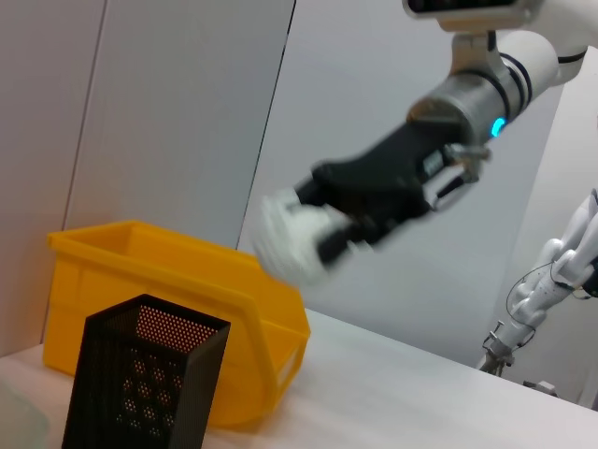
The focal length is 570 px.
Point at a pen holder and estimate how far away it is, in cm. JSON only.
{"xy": [140, 383], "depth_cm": 35.3}
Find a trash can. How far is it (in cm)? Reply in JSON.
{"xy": [187, 299], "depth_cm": 46.2}
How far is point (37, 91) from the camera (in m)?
0.464
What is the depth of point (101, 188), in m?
0.570
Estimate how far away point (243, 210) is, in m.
0.909
